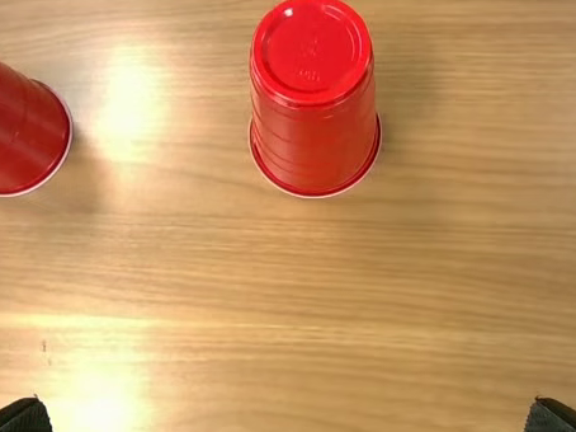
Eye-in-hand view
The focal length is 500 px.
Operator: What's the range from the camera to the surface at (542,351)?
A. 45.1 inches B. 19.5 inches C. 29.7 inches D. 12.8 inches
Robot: D. 12.8 inches
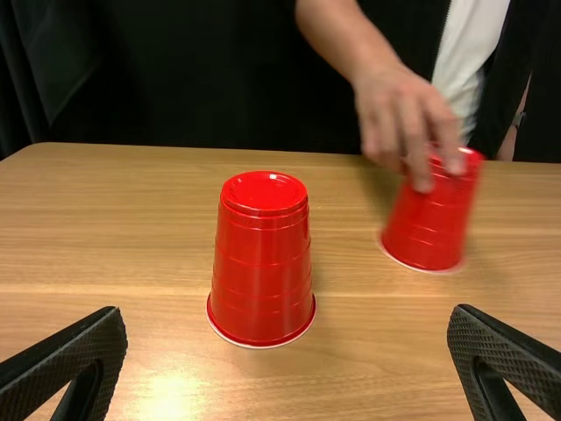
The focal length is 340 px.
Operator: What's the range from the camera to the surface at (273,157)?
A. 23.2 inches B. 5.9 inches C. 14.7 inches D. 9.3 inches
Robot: A. 23.2 inches
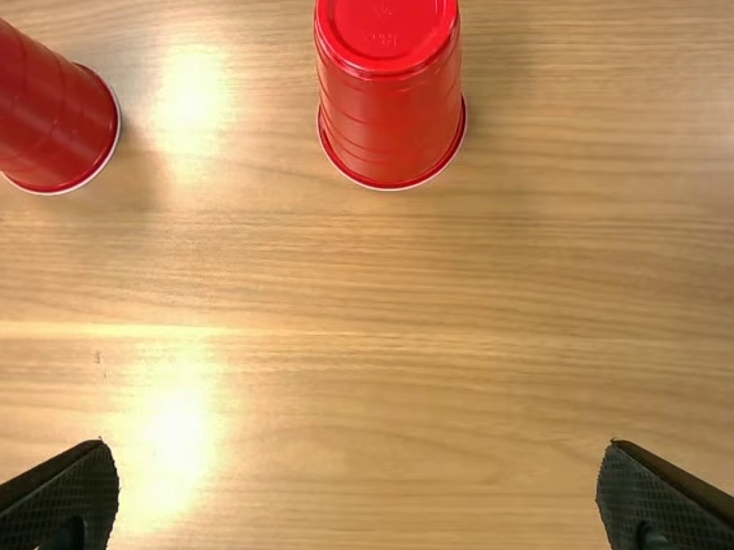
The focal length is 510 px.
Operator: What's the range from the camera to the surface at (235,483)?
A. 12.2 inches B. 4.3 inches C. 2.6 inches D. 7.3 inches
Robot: A. 12.2 inches
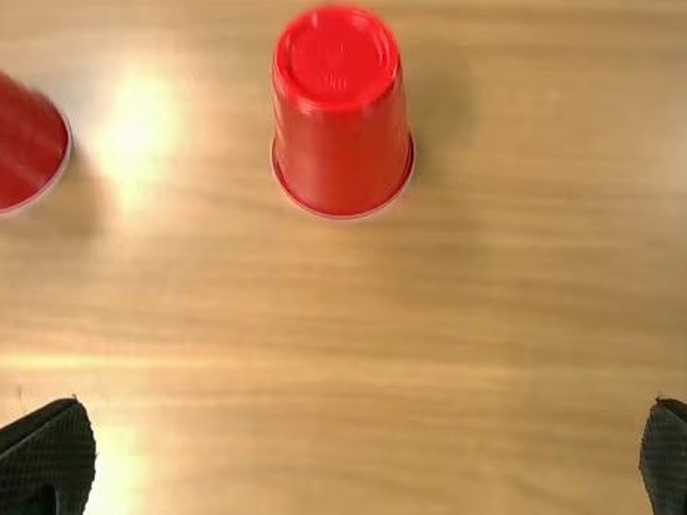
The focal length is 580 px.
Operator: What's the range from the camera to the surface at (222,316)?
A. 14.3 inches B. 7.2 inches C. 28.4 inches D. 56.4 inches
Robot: A. 14.3 inches
